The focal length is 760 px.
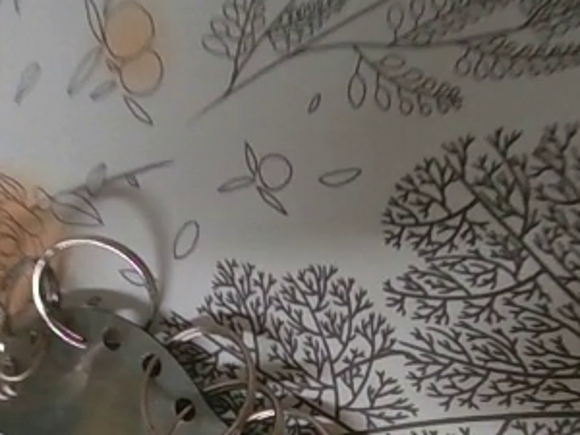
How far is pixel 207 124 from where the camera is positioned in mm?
128

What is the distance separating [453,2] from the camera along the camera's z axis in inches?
4.42

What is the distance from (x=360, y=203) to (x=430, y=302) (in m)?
0.018

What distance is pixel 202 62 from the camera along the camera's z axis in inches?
5.02

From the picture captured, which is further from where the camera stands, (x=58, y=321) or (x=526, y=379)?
(x=58, y=321)

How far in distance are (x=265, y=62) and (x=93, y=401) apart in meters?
0.071

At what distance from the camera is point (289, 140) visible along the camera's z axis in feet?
0.403

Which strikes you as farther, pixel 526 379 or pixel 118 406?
pixel 118 406

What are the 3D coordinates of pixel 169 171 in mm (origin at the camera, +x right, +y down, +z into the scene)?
(-21, -8, 131)

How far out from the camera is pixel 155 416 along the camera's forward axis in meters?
0.136

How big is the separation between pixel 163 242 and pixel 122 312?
1.6cm

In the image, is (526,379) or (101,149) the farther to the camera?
(101,149)

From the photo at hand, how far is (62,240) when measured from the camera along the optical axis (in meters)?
0.138

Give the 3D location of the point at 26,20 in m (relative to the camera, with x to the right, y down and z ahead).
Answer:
(-0.050, -0.037, 0.141)

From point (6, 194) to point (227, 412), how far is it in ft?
0.203

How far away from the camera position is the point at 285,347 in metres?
0.126

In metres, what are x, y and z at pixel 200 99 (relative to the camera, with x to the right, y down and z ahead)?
(-0.015, -0.020, 0.128)

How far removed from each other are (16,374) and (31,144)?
4.7 cm

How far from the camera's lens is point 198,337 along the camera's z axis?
0.132m

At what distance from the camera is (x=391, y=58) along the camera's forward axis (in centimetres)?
11.6

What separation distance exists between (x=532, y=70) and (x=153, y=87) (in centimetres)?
6.0
